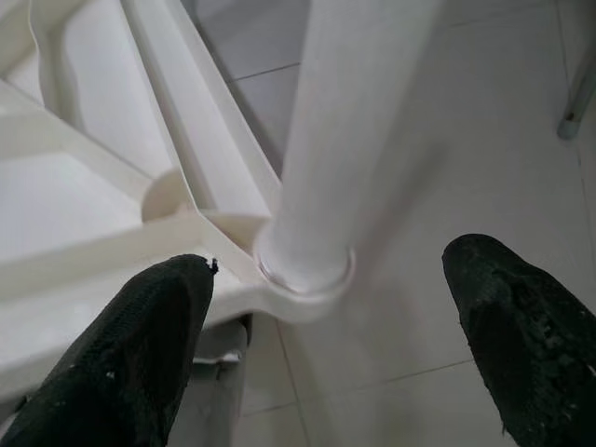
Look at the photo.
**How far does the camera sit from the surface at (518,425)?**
The estimated depth of the surface at (518,425) from the camera is 6.9 cm.

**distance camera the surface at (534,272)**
From the lens, the surface at (534,272) is about 7.1 cm away.

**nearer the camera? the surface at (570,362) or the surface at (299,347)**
Between the surface at (570,362) and the surface at (299,347), the one closer to the camera is the surface at (570,362).

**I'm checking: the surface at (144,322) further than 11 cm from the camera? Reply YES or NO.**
NO

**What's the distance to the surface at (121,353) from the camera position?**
The range from the camera to the surface at (121,353) is 6.0 cm.

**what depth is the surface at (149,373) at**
From the lens, the surface at (149,373) is about 6.8 cm away.

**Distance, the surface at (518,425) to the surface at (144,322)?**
The distance separating the surface at (518,425) and the surface at (144,322) is roughly 7.1 cm.

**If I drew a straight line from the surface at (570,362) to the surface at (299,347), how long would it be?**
As the crow flies, the surface at (570,362) to the surface at (299,347) is 63.1 cm.

